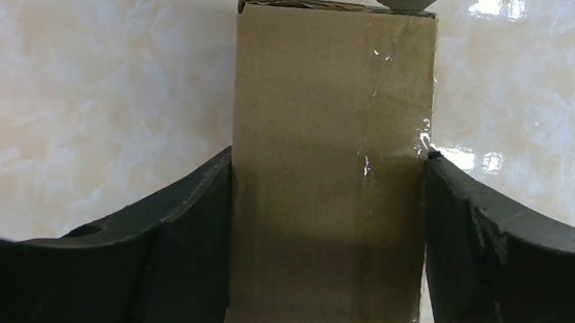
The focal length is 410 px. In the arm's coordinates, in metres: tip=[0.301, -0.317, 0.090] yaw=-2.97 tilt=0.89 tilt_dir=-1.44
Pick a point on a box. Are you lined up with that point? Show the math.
Box: pixel (331, 186)
Spot straight below the gripper: (328, 155)
Error right in the image ≈ 0.000 m
Error up in the image ≈ -0.006 m
Image right, in the arm's axes = (cos(yaw), sin(yaw)) = (cos(-2.97), sin(-2.97)) = (-0.985, -0.171)
Image up, in the arm's axes = (-sin(yaw), cos(yaw)) = (0.171, -0.985)
Move = error right × image right + error up × image up = 0.000 × (-0.985, -0.171) + (-0.006) × (0.171, -0.985) = (-0.001, 0.006) m
Target = tip + move = (0.301, -0.317) + (-0.001, 0.006) = (0.300, -0.311) m
Distance to move = √((-0.001)² + 0.006²) = 0.006 m
Lined up (within 0.02 m)? 0.006 < 0.02, so yes
